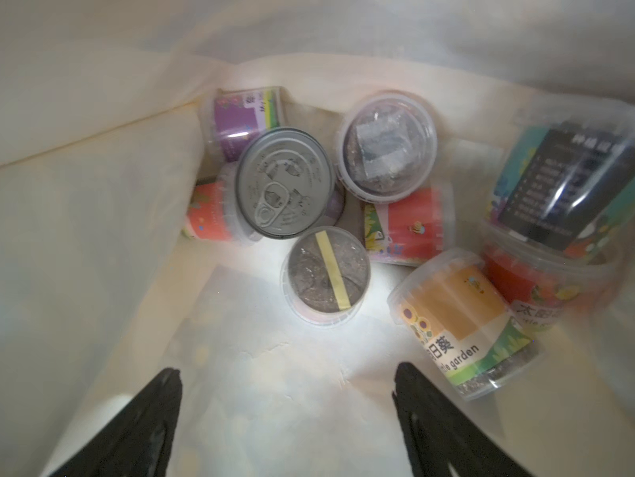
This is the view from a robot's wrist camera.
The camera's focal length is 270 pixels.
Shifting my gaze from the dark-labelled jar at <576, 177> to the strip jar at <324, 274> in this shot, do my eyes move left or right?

Left

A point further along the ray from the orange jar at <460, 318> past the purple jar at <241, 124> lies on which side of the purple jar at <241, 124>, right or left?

Left

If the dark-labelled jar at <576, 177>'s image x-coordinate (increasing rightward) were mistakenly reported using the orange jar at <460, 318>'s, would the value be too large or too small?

Too small

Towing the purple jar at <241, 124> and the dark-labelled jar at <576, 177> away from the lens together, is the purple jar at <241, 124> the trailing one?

No

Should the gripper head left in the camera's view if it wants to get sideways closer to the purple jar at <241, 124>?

Yes

